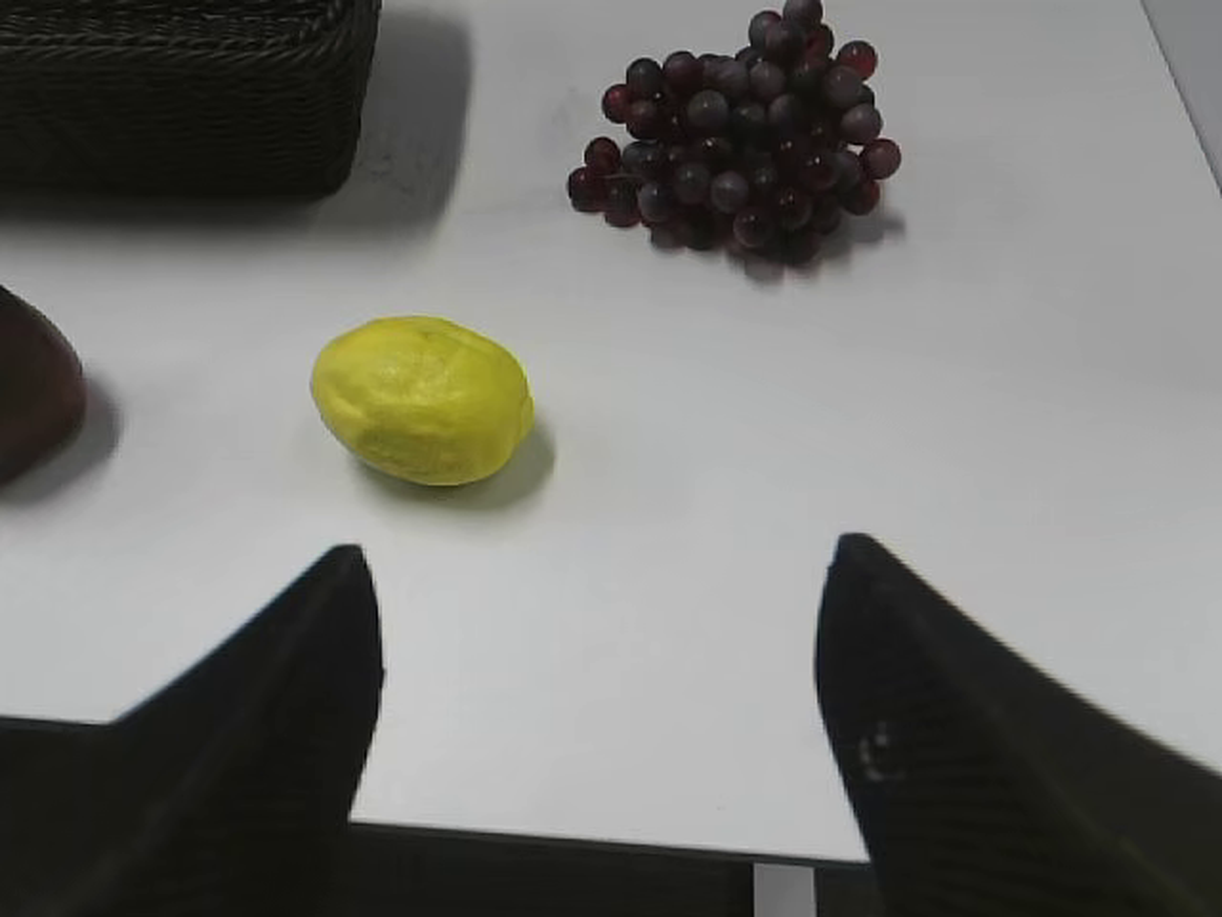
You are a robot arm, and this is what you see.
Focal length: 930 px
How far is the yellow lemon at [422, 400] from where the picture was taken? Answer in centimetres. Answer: I'd say 36 cm.
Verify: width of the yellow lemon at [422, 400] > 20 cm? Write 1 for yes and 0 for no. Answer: 0
